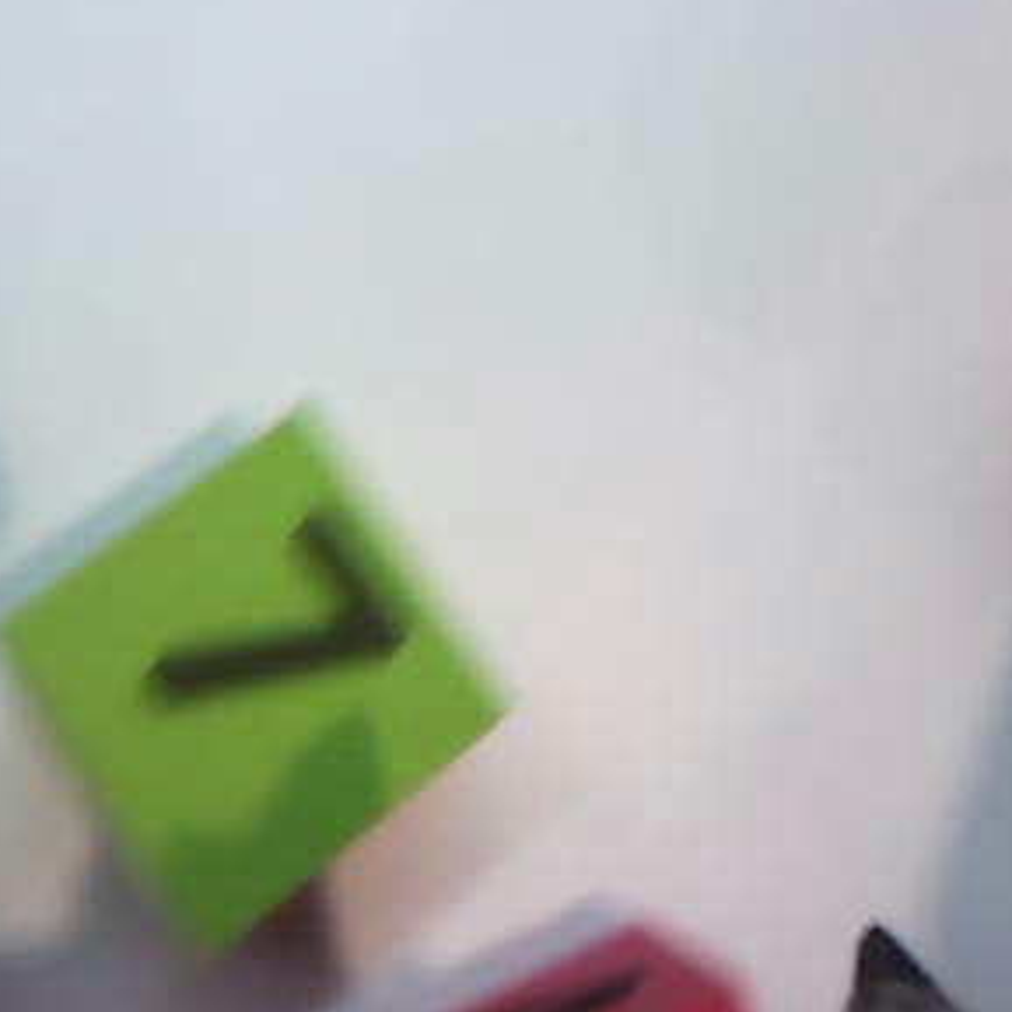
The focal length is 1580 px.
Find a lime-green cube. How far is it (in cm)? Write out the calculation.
Position in the image: (246, 677)
Edge pixels: (92, 797), (411, 570)
Apparent size = √((411 − 92)² + (797 − 570)²) = 392 px
Actual size ≈ 4.9 cm
Distance = focal length × actual size ÷ apparent size = 1580 × 4.9 ÷ 392 = 19.8 cm
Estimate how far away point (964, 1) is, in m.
0.30
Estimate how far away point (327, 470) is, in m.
0.21
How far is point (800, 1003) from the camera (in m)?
0.26
